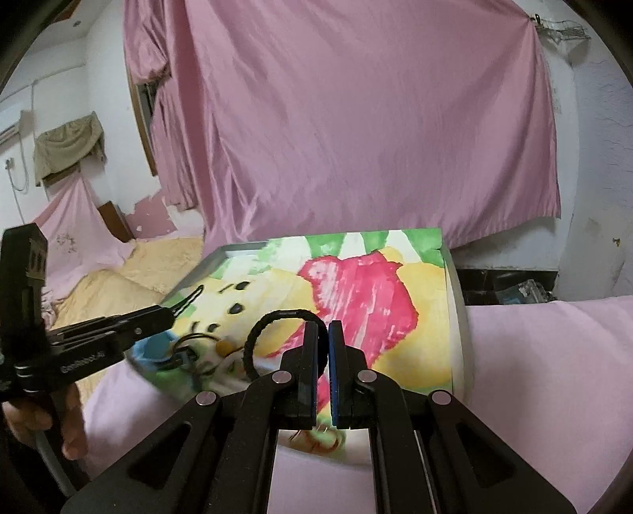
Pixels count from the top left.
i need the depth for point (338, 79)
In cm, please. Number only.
67.8
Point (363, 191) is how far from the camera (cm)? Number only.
86.6
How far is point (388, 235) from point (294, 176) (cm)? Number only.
69.2
